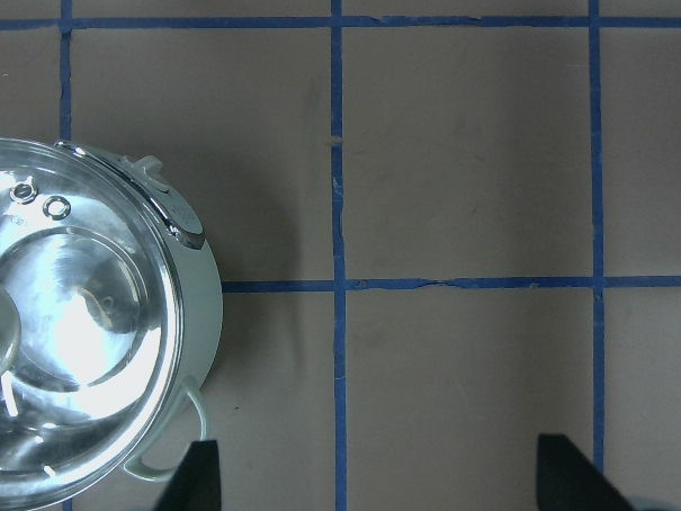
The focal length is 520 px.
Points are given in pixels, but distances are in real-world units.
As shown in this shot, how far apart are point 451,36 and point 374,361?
0.302 m

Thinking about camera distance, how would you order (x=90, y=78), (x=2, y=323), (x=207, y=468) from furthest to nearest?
(x=90, y=78) > (x=2, y=323) > (x=207, y=468)

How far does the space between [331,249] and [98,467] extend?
24.7 cm

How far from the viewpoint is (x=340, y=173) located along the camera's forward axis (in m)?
0.472

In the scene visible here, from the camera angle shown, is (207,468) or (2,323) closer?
(207,468)

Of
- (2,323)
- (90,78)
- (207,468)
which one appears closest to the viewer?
(207,468)

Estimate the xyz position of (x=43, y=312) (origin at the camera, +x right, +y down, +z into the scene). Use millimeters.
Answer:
(-227, 44, 398)

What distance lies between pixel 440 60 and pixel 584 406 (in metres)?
0.341

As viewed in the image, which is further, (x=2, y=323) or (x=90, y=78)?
(x=90, y=78)

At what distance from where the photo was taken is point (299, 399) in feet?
1.543

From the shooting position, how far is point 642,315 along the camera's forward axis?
480 millimetres

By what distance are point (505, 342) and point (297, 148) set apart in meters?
0.258

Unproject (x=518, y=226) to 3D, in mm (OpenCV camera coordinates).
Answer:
(161, -26, 477)

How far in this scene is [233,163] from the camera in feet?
1.540

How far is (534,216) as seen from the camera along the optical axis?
0.477m

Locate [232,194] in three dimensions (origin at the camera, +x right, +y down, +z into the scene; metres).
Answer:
(-0.097, -0.055, 0.469)

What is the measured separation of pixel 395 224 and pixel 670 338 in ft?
0.896

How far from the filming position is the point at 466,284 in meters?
0.475

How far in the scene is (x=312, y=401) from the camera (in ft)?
1.544

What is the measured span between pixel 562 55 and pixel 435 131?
0.444 feet

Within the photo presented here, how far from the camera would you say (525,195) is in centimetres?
47.7

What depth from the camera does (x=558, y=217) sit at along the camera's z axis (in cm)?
47.8
